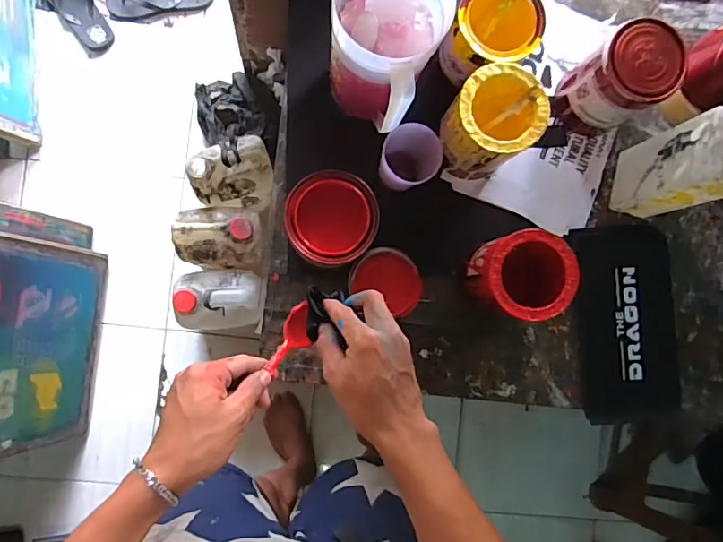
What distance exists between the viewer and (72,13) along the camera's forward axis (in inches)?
52.58

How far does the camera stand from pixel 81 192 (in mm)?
1346

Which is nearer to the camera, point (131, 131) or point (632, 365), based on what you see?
point (632, 365)

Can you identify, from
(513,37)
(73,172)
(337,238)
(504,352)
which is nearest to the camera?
(337,238)

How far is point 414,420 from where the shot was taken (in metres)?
0.416

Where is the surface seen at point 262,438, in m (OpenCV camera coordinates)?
(-0.256, 0.430, 1.288)

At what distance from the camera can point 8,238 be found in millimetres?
1020

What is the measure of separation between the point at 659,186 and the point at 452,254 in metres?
0.283

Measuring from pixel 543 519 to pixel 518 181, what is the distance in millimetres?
1060

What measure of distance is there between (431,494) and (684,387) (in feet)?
1.979

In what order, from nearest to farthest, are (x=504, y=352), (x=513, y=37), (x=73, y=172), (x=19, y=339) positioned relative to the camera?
(x=513, y=37) → (x=504, y=352) → (x=19, y=339) → (x=73, y=172)

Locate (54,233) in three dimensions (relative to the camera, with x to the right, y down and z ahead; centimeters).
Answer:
(-71.3, -8.7, 115.9)

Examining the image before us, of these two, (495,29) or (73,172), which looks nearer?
(495,29)

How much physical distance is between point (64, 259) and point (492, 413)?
3.807ft

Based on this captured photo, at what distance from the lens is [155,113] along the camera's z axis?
1391 mm

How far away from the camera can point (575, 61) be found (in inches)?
31.51

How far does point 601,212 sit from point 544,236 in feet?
0.733

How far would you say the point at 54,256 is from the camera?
112.7cm

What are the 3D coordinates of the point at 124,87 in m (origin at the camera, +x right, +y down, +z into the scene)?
(-0.646, -0.499, 1.374)

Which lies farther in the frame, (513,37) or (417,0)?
(513,37)

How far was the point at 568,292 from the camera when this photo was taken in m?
0.630

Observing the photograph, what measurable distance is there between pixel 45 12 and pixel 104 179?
0.460 m

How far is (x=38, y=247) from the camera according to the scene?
3.567ft
